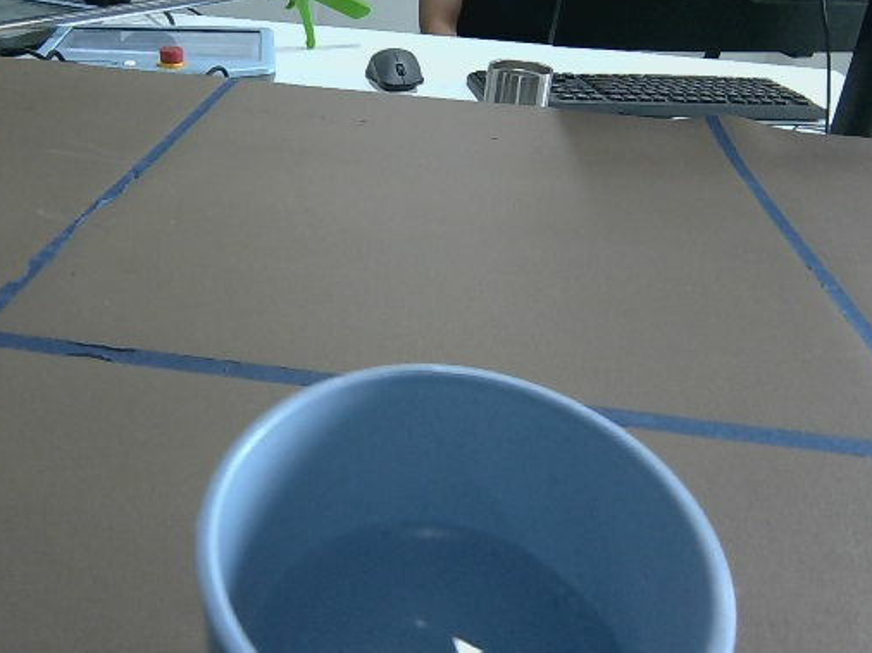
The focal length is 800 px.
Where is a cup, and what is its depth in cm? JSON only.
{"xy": [467, 550], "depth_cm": 16.3}
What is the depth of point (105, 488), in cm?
26.2
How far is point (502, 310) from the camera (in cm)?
37.8
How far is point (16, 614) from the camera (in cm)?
21.9
